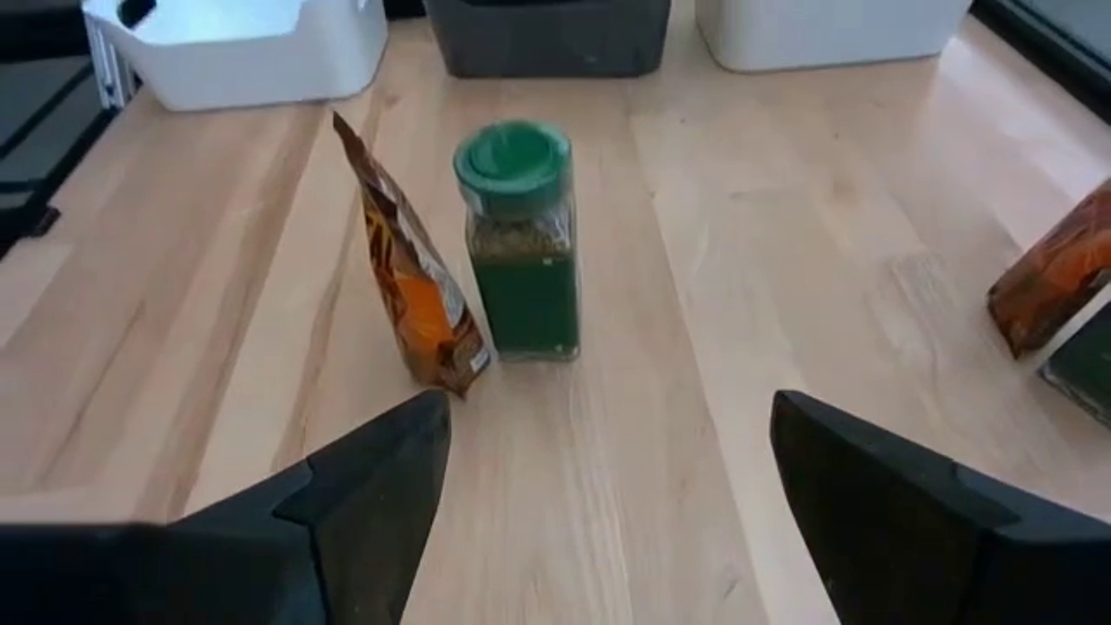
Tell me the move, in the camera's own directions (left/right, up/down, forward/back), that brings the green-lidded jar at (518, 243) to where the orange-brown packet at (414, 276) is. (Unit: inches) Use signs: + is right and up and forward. -1.5, -0.5, -0.4
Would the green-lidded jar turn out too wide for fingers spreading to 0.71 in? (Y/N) Y
